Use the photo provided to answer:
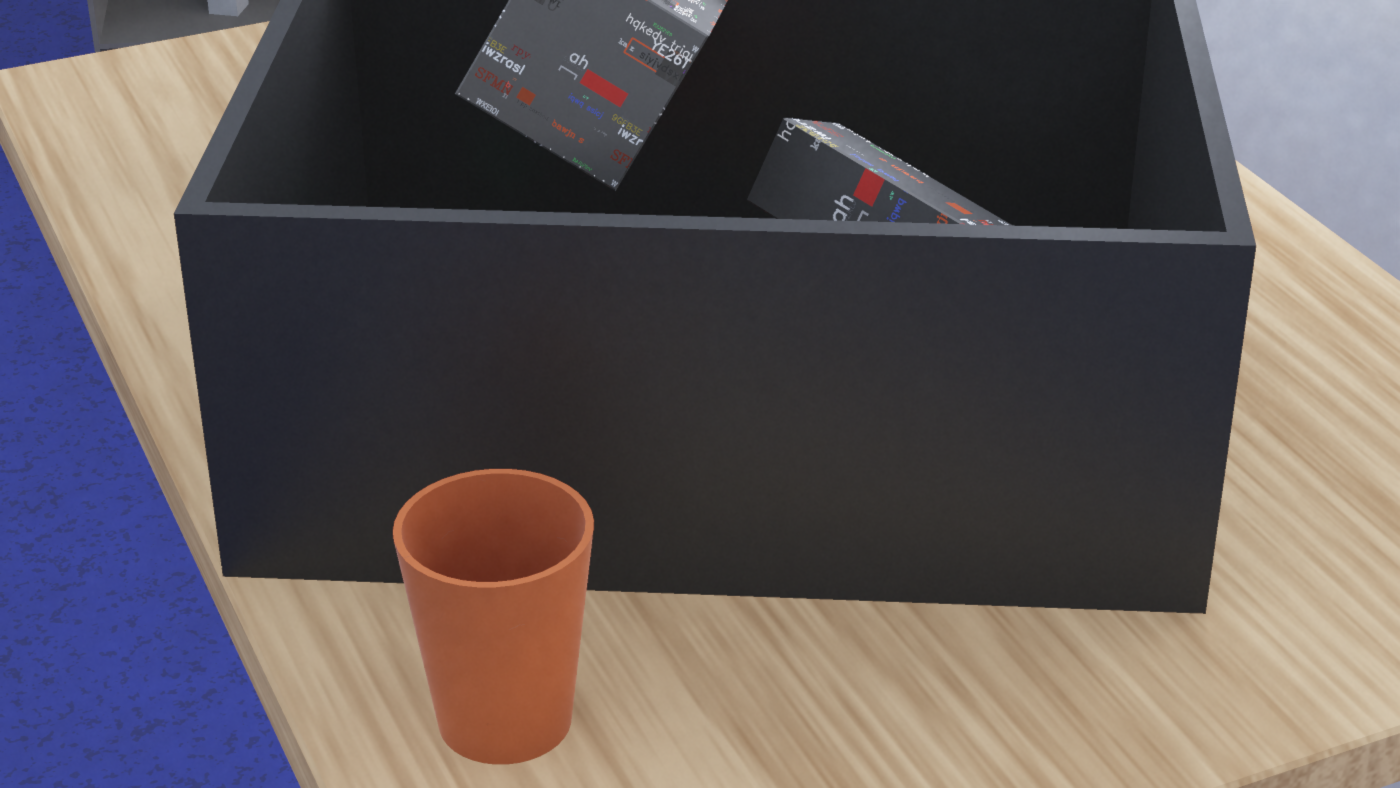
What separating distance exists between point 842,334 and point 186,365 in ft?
1.20

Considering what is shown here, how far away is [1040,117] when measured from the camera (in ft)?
3.94

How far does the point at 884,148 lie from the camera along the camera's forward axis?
47.88 inches

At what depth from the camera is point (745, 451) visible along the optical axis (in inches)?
38.10

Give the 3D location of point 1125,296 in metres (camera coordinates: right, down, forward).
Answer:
(0.158, -0.036, 0.918)

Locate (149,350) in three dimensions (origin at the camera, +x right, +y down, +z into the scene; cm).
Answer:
(-25.9, -2.0, 116.5)

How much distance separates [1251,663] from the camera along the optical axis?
0.97 metres

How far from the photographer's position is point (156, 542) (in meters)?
2.47

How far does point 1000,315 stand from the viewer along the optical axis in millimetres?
926

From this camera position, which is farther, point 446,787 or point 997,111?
point 997,111

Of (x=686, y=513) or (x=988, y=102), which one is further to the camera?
(x=988, y=102)

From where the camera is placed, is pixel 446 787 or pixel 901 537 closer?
pixel 446 787

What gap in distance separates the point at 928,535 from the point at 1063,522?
2.10 inches

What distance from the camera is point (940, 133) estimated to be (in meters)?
1.21

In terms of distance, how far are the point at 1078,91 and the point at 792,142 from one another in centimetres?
21.1

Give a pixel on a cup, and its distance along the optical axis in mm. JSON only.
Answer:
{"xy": [501, 628], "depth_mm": 876}

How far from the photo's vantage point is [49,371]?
2740mm
